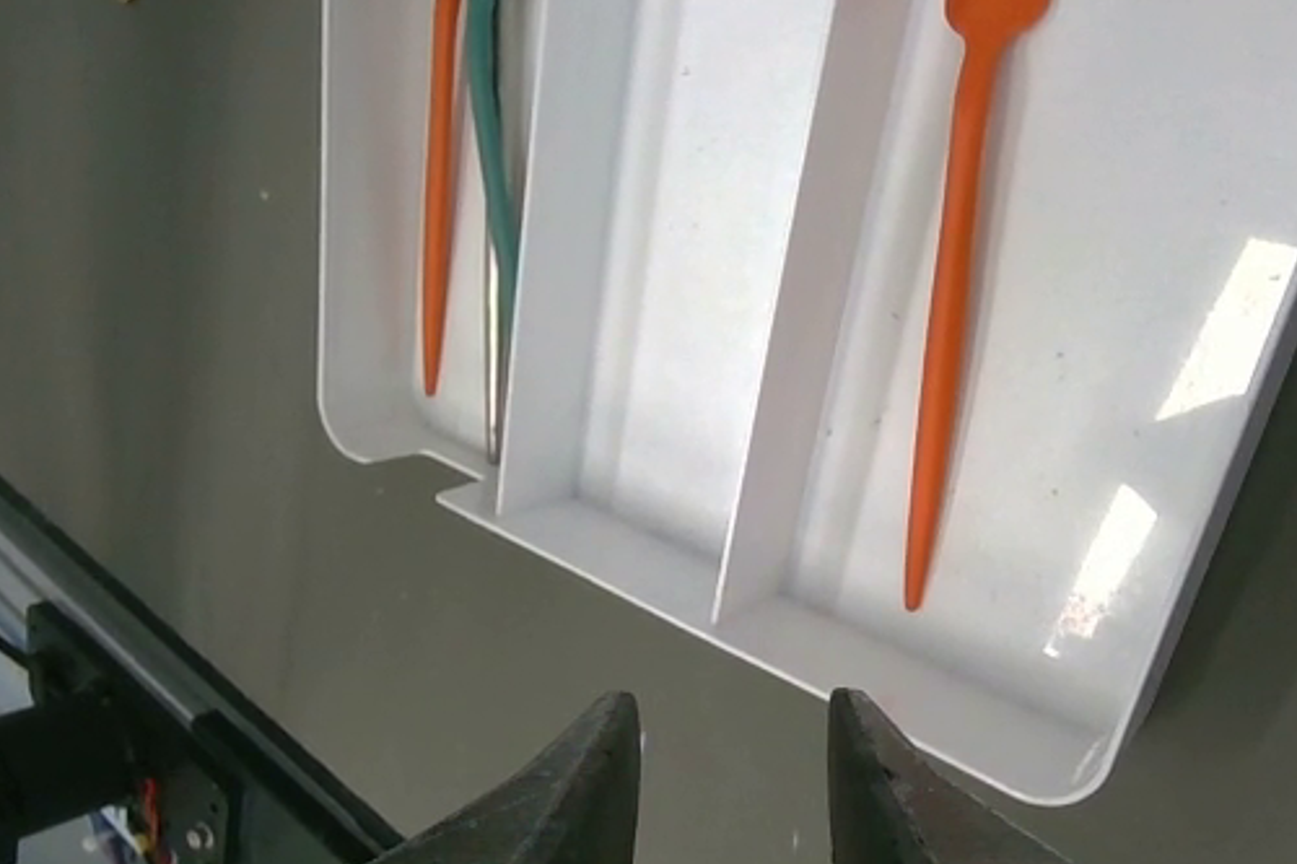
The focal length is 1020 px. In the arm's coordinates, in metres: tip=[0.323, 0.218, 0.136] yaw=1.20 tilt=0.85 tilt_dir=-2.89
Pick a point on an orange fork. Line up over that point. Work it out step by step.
Orange fork: at (997, 9)
Spot straight below the gripper: (1007, 570)
Error right in the picture ~ -0.005 m
Error up in the picture ~ 0.123 m
Picture right, in the arm's axes = (cos(yaw), sin(yaw)) = (cos(1.20), sin(1.20)) = (0.362, 0.932)
Picture up, in the arm's axes = (-sin(yaw), cos(yaw)) = (-0.932, 0.362)
Move = error right * picture right + error up * picture up = -0.005 * (0.362, 0.932) + 0.123 * (-0.932, 0.362) = (-0.116, 0.040) m
Target = tip + move = (0.323, 0.218) + (-0.116, 0.040) = (0.207, 0.258) m
Length of the move = sqrt((-0.116)**2 + 0.040**2) = 0.123 m
Lined up before the move (within 0.02 m)? 0.123 >= 0.02, so no
